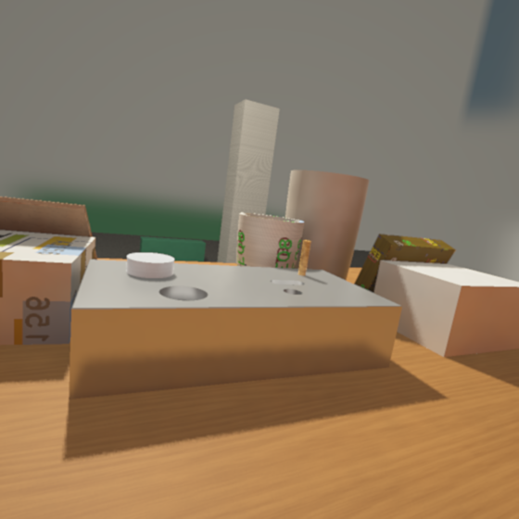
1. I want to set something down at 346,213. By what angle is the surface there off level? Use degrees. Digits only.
88
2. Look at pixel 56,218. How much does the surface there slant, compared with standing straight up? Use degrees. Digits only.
55
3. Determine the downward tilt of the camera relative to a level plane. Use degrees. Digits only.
10
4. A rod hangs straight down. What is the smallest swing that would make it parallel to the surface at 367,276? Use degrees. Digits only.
0
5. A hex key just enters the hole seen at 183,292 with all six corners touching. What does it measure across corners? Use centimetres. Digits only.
3.0
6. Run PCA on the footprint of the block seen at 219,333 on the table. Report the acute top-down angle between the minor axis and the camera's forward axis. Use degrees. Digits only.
22
